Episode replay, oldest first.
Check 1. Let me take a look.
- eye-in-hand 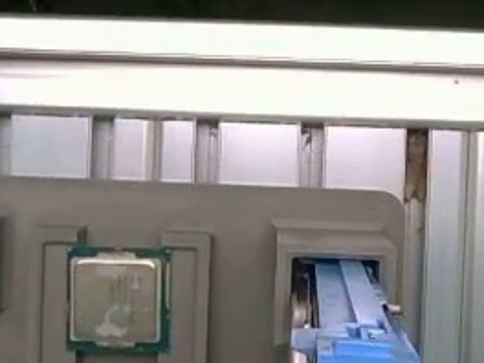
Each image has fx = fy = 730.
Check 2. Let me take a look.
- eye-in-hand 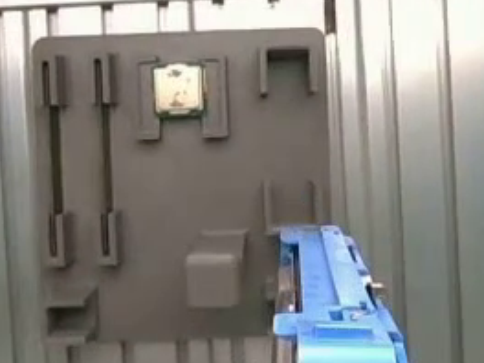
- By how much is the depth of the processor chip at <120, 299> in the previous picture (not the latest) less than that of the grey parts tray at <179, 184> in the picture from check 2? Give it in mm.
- 258 millimetres
